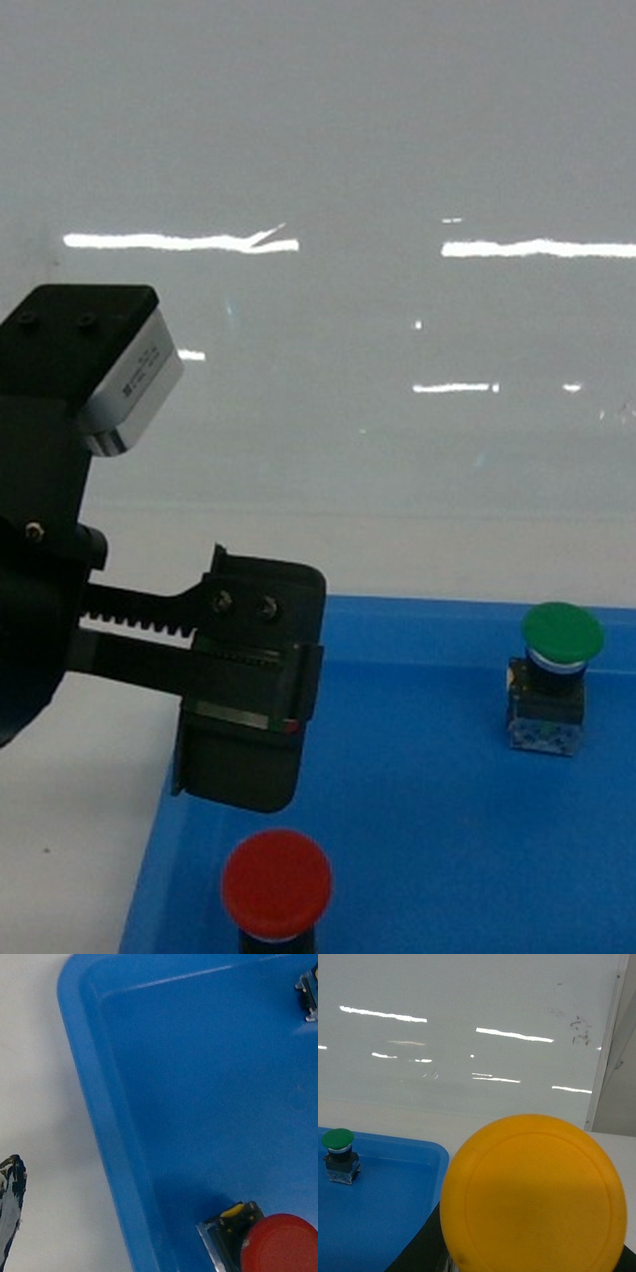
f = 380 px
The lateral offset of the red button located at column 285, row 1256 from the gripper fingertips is 1.8 in right.
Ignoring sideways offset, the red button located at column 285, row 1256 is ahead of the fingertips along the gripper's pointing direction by 0.9 in.
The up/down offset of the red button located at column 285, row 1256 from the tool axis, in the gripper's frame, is 2.7 in down.
